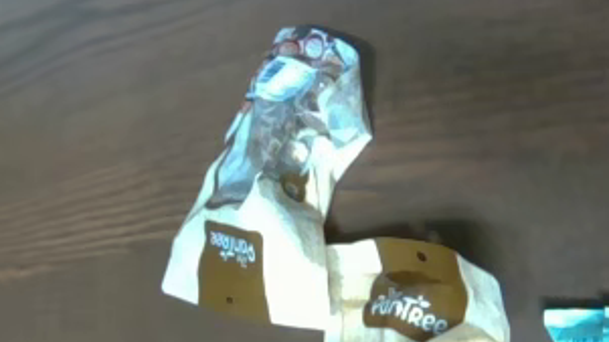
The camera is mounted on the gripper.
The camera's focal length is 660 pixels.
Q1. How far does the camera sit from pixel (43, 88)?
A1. About 62.3 centimeters

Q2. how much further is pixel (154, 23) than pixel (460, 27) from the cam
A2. About 10.4 centimeters

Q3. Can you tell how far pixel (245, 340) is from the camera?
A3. About 47.4 centimeters

